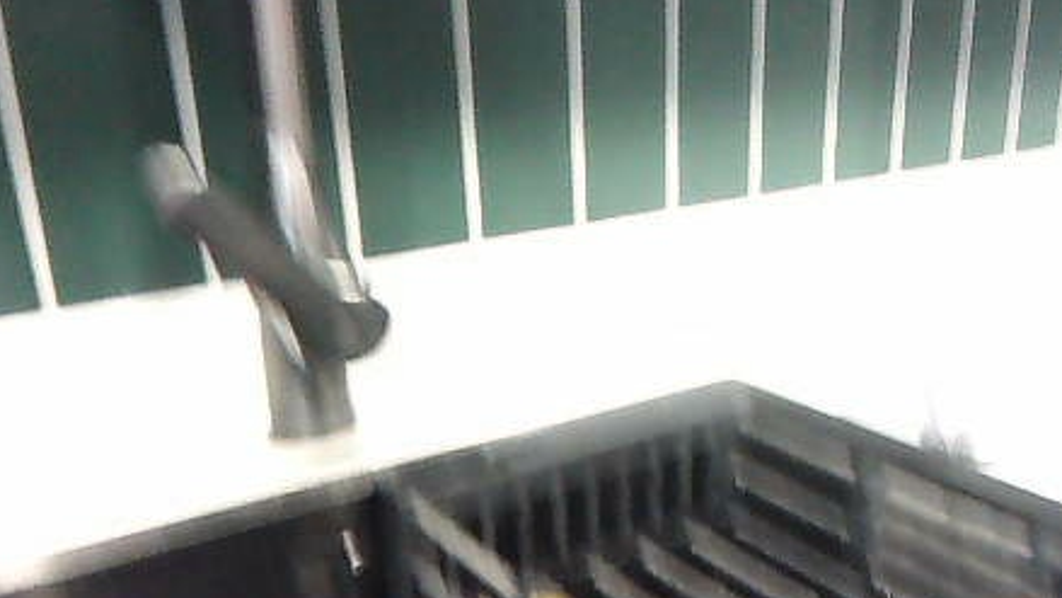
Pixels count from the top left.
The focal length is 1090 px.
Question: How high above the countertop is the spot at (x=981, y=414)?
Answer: 0.000 meters.

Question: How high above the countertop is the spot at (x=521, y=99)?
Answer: 0.150 meters.

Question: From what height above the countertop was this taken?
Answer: 0.216 meters.

